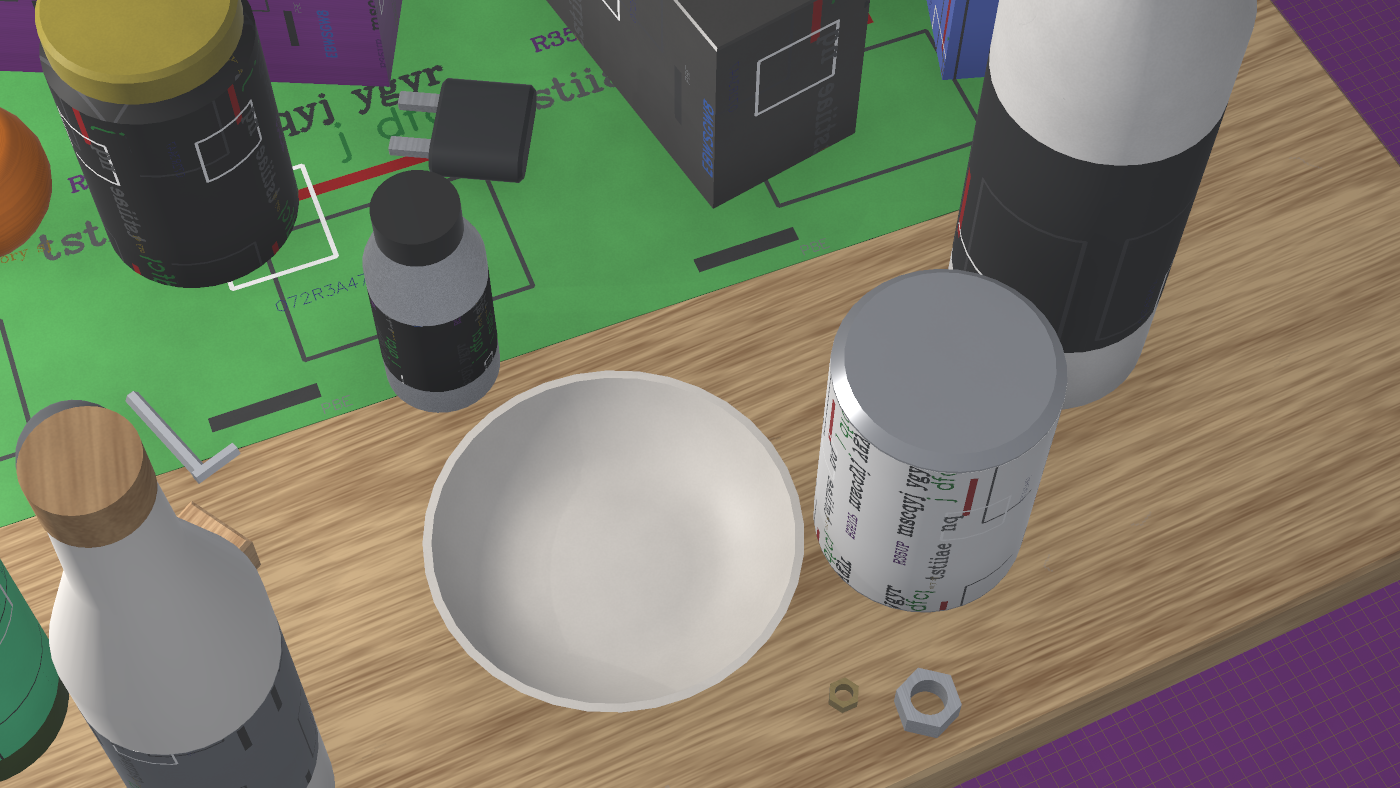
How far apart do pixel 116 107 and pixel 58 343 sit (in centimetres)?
12.0

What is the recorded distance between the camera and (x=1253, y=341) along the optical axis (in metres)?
0.82

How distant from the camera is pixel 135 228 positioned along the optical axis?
793mm

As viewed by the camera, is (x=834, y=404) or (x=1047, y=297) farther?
(x=1047, y=297)

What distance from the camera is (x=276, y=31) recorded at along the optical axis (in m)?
0.85

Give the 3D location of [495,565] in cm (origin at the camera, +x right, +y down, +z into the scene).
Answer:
(-7.1, 5.9, 76.5)

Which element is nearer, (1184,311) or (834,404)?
(834,404)

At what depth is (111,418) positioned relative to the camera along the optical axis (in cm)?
53.6

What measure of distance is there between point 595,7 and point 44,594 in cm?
30.0

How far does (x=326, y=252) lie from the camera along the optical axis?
0.84 m

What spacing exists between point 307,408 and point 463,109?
0.14m

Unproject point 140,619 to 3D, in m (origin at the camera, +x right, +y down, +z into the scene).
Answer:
(-0.144, 0.058, 0.570)

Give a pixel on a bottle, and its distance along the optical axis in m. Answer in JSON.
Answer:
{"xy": [162, 623], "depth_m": 0.574}

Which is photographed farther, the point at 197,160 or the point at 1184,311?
the point at 1184,311

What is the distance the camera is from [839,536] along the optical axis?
745 mm

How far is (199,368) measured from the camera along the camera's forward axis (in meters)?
0.81

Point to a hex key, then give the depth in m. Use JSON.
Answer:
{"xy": [177, 443], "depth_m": 0.790}

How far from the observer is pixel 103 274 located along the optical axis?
2.729 ft

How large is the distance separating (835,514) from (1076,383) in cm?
11.3
